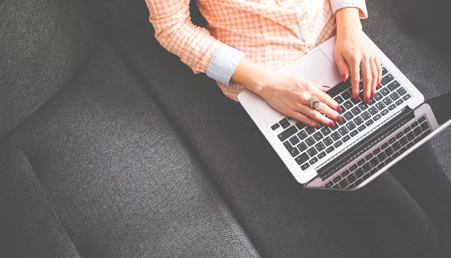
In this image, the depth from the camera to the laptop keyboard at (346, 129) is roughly 90 cm.
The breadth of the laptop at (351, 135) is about 29 cm.
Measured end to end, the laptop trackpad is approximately 12 cm.
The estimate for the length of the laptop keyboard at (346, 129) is 26 cm.
